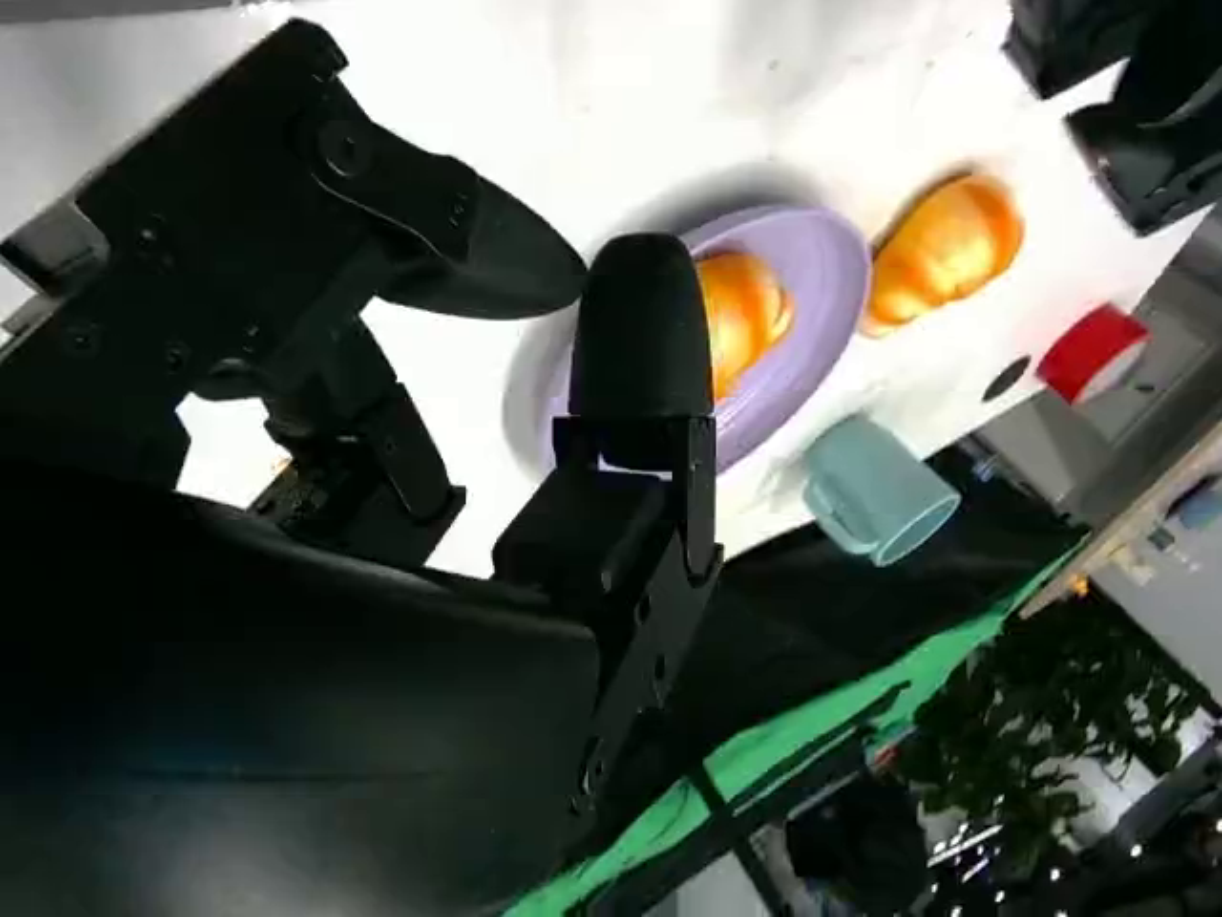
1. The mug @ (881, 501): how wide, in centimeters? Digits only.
11.2
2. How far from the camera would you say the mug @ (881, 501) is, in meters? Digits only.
0.533
